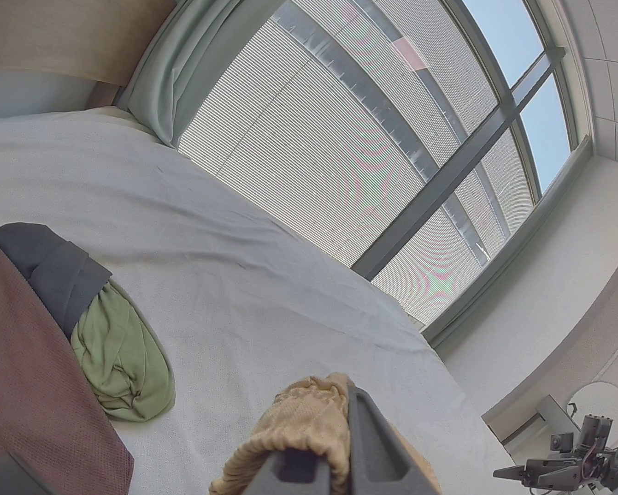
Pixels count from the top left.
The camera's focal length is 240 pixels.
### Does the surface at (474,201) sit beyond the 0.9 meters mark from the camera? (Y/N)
Y

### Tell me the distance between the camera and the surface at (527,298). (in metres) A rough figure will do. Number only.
1.5

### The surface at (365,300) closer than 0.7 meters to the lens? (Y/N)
N

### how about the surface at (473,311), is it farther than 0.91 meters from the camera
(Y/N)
Y

